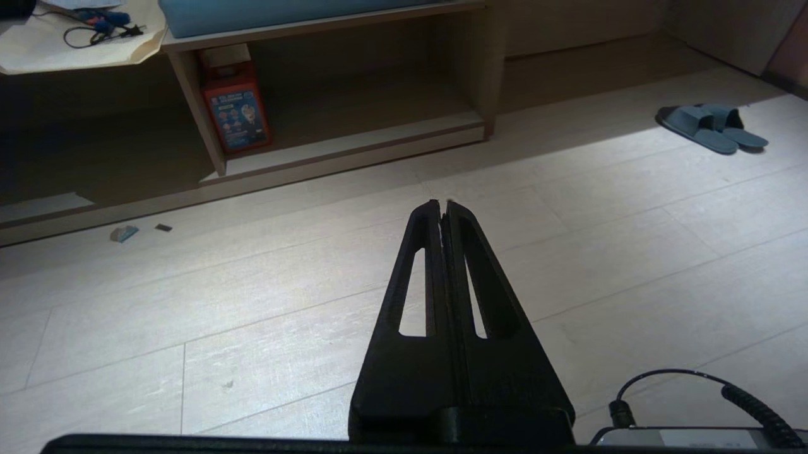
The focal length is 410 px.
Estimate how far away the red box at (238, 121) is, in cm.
108.0
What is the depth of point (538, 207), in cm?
110.1
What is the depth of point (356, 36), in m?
1.438
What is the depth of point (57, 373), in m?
0.786
